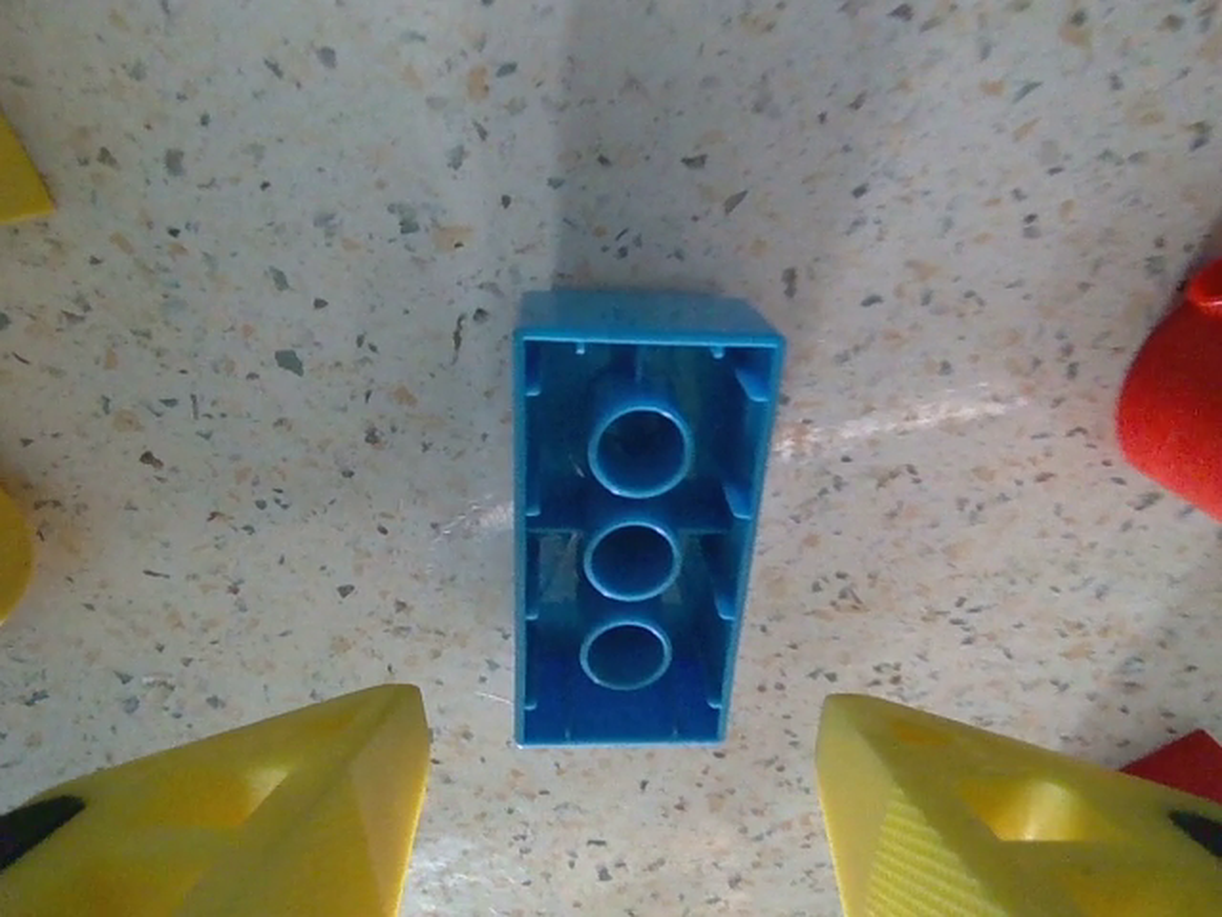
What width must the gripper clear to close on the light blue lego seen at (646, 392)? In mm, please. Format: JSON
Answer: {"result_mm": 31}
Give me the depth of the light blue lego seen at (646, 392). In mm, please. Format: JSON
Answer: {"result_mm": 91}
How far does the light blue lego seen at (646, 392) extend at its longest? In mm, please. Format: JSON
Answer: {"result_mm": 66}
